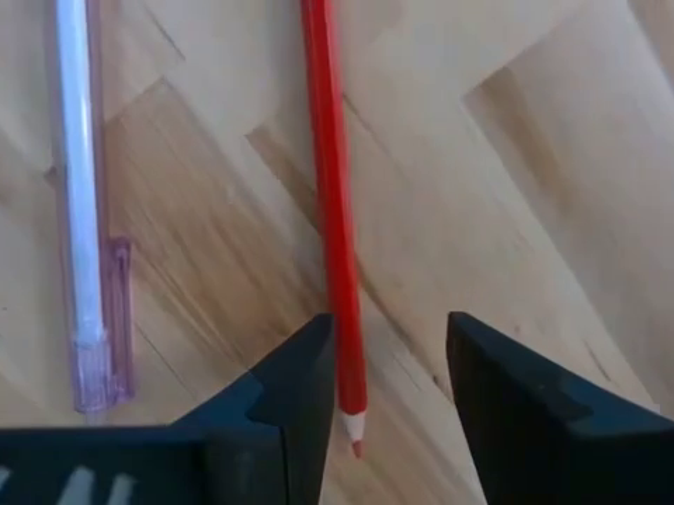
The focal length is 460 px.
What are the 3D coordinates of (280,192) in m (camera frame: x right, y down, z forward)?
(-0.014, -0.014, 0.111)

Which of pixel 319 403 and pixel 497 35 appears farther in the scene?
pixel 497 35

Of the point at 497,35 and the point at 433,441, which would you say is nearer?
the point at 497,35

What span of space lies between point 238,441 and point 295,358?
0.119ft

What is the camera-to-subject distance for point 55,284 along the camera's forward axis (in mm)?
114

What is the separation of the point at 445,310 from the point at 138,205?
0.266ft

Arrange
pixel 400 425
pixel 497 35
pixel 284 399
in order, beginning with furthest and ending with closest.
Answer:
pixel 400 425 → pixel 497 35 → pixel 284 399

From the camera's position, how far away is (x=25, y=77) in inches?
4.08

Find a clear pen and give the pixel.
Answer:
[86, 211]

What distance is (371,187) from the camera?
0.364ft

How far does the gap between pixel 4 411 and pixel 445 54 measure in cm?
14.4

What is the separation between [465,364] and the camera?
0.300 feet

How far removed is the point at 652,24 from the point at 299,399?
117mm

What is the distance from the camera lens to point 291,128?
0.108 m

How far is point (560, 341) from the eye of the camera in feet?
0.399

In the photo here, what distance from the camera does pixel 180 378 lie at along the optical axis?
0.395 ft

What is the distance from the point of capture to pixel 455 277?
0.117 meters

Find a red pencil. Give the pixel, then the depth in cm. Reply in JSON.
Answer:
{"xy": [329, 211], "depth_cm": 10.8}

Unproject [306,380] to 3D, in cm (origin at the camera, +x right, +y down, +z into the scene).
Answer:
(-0.5, 2.0, 7.1)
